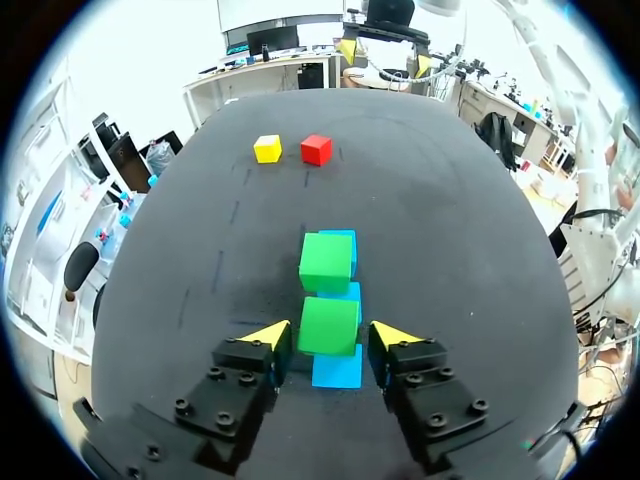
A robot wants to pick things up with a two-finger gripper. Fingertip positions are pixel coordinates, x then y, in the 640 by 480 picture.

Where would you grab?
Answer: [[253, 154], [286, 153]]

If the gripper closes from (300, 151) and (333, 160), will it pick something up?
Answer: Yes

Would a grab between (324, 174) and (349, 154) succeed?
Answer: No

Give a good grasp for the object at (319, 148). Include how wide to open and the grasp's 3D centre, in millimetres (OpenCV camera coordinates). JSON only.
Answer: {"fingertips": [[311, 167], [335, 149]], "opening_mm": 56, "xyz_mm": [-8, -118, 270]}

